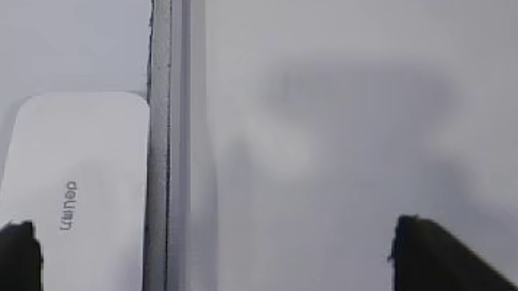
Within 1.8 in, is the end effector aimed at the white glossy eraser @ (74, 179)? Answer: No.
Forward distance along the gripper's pointing direction, fingertips to the white glossy eraser, in inches? Number only. Answer: 6.7
